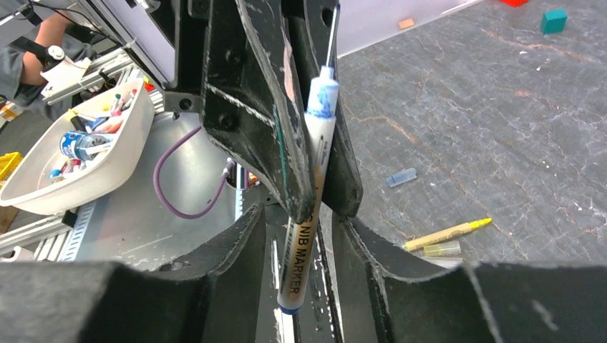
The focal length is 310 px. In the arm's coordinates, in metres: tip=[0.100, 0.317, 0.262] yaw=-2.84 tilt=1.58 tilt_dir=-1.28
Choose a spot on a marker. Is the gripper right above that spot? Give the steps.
Marker: pixel (319, 117)
Going straight down, the gripper lands at: (298, 207)
Gap right in the image ≈ 0.026 m
Gap up in the image ≈ 0.001 m
Image right, in the arm's axes = (cos(yaw), sin(yaw)) = (cos(-2.84), sin(-2.84)) = (-0.955, -0.297)
Image up, in the arm's axes = (-sin(yaw), cos(yaw)) = (0.297, -0.955)
Move = gap right * image right + gap up * image up = 0.026 * (-0.955, -0.297) + 0.001 * (0.297, -0.955) = (-0.025, -0.009) m
Goal = tip + move = (0.100, 0.317) + (-0.025, -0.009) = (0.075, 0.308) m
Length of the move = sqrt((-0.025)^2 + (-0.009)^2) = 0.027 m
Lined up (within 0.02 m)? 0.027 >= 0.02, so no
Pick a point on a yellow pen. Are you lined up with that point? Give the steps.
Yellow pen: pixel (447, 234)
Going straight down, the gripper lands at: (298, 207)
Gap right in the image ≈ 0.097 m
Gap up in the image ≈ 0.090 m (as if seen from straight overhead; perspective puts the point's pixel below the landing spot)
Image right, in the arm's axes = (cos(yaw), sin(yaw)) = (cos(-2.84), sin(-2.84)) = (-0.955, -0.297)
Image up, in the arm's axes = (-sin(yaw), cos(yaw)) = (0.297, -0.955)
Move = gap right * image right + gap up * image up = 0.097 * (-0.955, -0.297) + 0.090 * (0.297, -0.955) = (-0.066, -0.115) m
Goal = tip + move = (0.100, 0.317) + (-0.066, -0.115) = (0.034, 0.202) m
Length of the move = sqrt((-0.066)^2 + (-0.115)^2) = 0.133 m
Lined up (within 0.02 m)? 0.133 >= 0.02, so no
